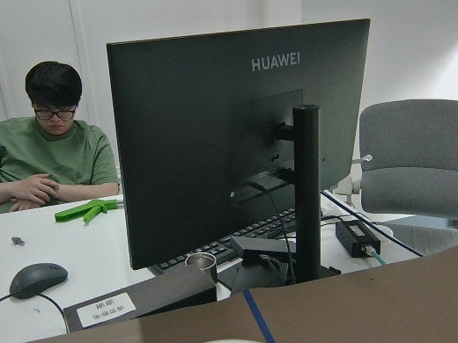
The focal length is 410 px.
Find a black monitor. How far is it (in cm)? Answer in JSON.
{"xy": [203, 101], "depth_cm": 55.8}
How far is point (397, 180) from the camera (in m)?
1.52
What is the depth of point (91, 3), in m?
2.13
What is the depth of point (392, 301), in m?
0.53
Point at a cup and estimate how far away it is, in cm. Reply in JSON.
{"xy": [204, 260], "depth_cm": 75.7}
